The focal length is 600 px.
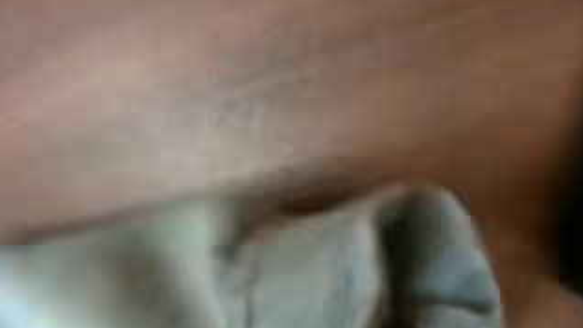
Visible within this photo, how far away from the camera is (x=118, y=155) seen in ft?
0.82

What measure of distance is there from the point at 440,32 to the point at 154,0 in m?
0.11

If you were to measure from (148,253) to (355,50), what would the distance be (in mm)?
118

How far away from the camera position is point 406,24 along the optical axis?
0.19 meters

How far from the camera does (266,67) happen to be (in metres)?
0.21

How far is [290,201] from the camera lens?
8.56 inches

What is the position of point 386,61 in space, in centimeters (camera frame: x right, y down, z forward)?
(3.1, -3.2, 19.5)

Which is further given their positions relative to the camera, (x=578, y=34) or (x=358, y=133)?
(x=358, y=133)

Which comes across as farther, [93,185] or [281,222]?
[93,185]

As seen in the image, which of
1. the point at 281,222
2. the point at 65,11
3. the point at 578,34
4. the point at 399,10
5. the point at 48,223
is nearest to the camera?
the point at 578,34

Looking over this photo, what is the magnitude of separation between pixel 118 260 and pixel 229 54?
3.94 inches

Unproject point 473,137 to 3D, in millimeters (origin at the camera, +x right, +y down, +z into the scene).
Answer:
(57, -8, 186)

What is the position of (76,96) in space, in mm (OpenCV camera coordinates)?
(-89, -27, 256)

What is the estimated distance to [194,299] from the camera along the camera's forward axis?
0.23 metres

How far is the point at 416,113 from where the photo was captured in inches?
7.59

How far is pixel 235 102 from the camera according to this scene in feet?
0.73

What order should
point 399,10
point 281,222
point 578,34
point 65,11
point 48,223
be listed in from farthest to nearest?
point 48,223 → point 65,11 → point 281,222 → point 399,10 → point 578,34

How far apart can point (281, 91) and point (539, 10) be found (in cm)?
8.7

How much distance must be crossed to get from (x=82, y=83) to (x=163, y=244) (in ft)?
0.24

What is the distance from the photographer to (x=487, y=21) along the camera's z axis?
7.07 inches

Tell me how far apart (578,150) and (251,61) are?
4.40 inches

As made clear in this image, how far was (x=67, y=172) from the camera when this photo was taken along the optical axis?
0.872 feet

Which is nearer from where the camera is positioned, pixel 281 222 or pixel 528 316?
pixel 528 316
